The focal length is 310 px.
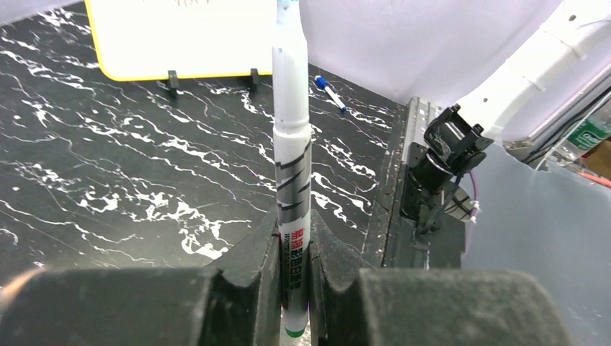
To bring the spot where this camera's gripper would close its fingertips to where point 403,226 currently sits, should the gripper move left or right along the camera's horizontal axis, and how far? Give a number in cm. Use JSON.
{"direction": "right", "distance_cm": 16.4}

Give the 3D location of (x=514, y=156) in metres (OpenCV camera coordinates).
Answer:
(0.503, -0.045, 0.724)

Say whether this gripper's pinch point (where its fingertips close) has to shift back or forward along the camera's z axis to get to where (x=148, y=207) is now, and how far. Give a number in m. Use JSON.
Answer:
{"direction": "forward", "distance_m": 0.238}

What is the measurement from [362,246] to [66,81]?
522mm

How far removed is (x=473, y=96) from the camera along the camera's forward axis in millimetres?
440

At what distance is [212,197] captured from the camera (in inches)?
16.60

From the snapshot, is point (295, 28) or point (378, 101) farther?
point (378, 101)

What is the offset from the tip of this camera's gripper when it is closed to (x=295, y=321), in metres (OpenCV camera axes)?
(0.001, 0.034, -0.039)

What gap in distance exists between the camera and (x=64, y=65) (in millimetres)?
505

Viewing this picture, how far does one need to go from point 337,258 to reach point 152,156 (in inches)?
16.43

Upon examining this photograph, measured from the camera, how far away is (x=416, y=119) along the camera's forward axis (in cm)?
70.5

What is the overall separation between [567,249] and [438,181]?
0.287m

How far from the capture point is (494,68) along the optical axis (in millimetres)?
666

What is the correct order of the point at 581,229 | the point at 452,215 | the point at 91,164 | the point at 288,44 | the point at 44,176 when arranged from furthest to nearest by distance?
the point at 581,229
the point at 452,215
the point at 91,164
the point at 44,176
the point at 288,44

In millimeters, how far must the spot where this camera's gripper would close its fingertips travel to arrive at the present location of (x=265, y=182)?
320

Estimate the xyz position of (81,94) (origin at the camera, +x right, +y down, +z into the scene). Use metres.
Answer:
(-0.337, -0.125, 0.475)

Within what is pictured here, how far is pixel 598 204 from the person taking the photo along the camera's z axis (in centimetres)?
69.2

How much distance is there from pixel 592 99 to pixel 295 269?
2.650ft

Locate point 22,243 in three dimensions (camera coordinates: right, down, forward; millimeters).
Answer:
(-288, 70, 320)

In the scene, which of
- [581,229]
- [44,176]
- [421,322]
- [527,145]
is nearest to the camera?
[421,322]

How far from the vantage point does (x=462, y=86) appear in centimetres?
71.0

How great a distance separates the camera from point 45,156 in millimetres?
391

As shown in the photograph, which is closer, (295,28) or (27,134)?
(295,28)

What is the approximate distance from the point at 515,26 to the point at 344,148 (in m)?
0.424

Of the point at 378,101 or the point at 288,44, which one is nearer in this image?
the point at 288,44

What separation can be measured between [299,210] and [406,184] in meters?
0.484

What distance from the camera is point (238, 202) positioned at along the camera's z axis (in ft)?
1.407
